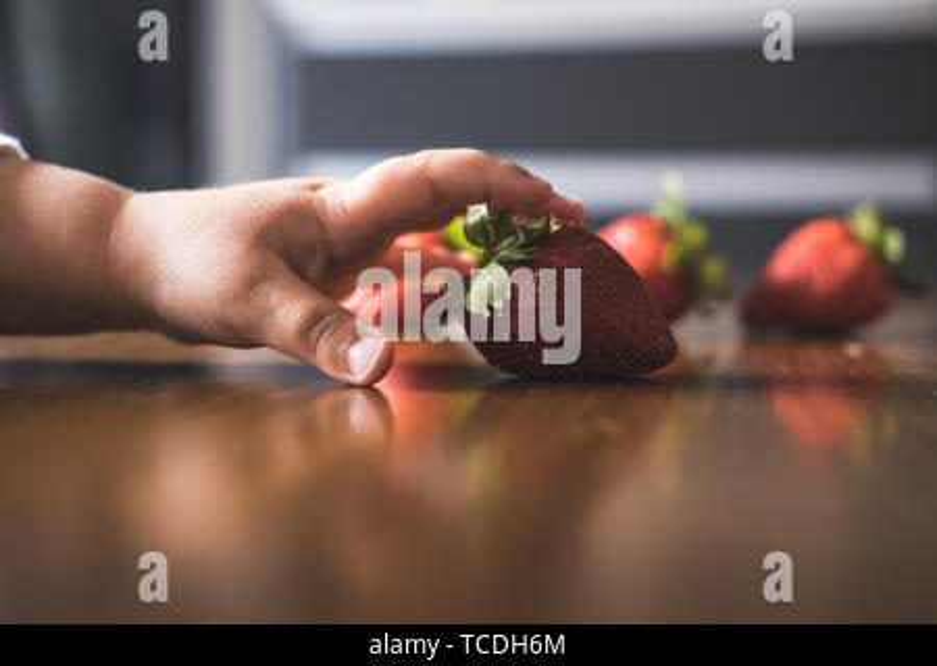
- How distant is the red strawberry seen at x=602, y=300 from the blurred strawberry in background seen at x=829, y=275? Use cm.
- 15 centimetres
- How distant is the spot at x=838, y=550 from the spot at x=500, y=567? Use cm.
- 4 centimetres
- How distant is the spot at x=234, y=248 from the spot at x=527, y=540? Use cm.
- 10 centimetres
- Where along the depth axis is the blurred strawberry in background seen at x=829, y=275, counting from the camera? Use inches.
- 15 inches
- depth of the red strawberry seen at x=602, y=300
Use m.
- 0.26 metres
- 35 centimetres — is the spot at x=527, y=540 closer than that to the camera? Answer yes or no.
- yes
